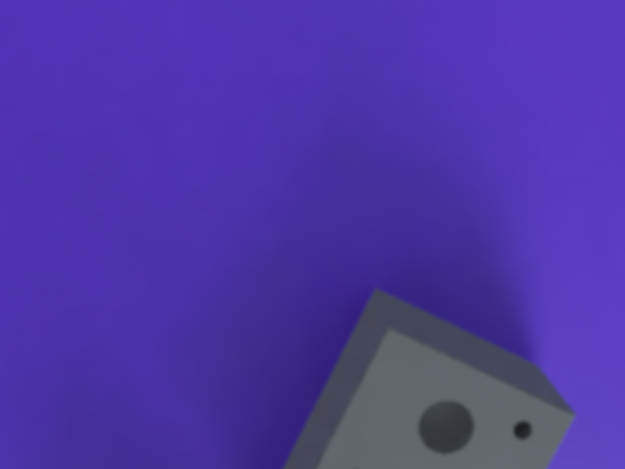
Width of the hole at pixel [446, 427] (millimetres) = 13
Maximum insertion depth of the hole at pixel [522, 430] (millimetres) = 7
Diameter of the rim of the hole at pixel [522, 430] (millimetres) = 4
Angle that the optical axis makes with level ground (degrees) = 79
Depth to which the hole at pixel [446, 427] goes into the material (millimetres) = 5
